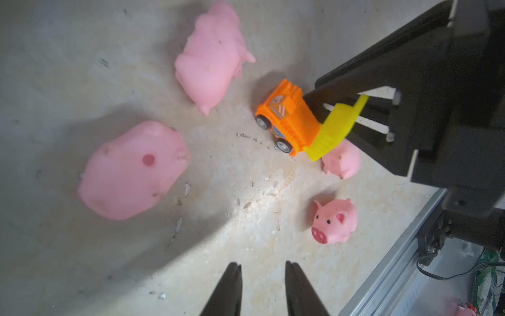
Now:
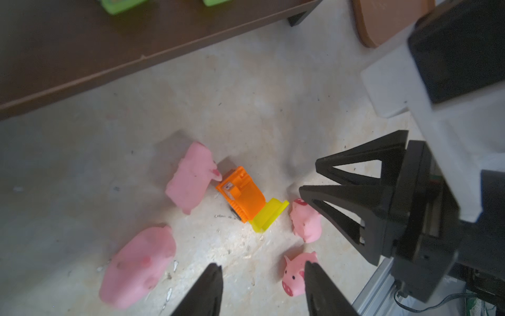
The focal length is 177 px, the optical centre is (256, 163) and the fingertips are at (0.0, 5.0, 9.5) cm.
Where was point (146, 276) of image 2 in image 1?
[149, 178]
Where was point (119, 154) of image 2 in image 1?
[108, 13]
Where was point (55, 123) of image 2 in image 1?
out of view
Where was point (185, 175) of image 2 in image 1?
[206, 38]
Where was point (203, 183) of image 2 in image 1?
[231, 61]
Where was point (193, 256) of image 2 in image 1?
[209, 181]
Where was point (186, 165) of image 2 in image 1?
[207, 23]
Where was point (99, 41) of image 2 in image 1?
out of view
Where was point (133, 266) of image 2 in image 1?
[129, 160]
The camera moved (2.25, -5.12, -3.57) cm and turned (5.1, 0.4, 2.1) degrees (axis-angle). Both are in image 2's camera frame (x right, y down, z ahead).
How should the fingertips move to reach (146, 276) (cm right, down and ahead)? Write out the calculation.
In image 1: (149, 178)
Lens distortion: small, but non-square pixels can throw off triangulation
Estimated depth ≈ 11.2 cm
Right of the camera ≈ -7.0 cm
Down from the camera ≈ 6.7 cm
Offset = (right, down, depth) - fingertips = (-7.0, 6.7, 11.2) - (0.0, 5.0, 9.5) = (-7.0, 1.7, 1.7) cm
Would closing now pinch that exact spot? no
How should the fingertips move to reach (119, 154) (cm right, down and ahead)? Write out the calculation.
In image 1: (108, 13)
Lens distortion: small
With the camera's turn undone = (108, 13) rotated by (-5.1, -0.4, -2.1) degrees = (111, 43)
Parallax in y = 43 - 154 = -111 px
Pixels from centre = 43 - 163 = -120 px
Depth = (focal length × move down - pixels from centre × move ahead) / parallax = (177 × (-5.12) - (-120) × (-3.57)) / (-111) = (-906.24 - 428.4) / (-111) = -1334.64 / (-111) = 12.0 cm
Right of the camera = (x - centre x) × depth / focal length = (119 - 256) × 12.0 / 177 = -9.3 cm
Down from the camera = (y - centre y) × depth / focal length = (154 - 163) × 12.0 / 177 = -0.6 cm
Offset = (right, down, depth) - fingertips = (-9.3, -0.6, 12.0) - (0.0, 5.0, 9.5) = (-9.3, -5.6, 2.5) cm
Would closing now pinch that exact spot? no
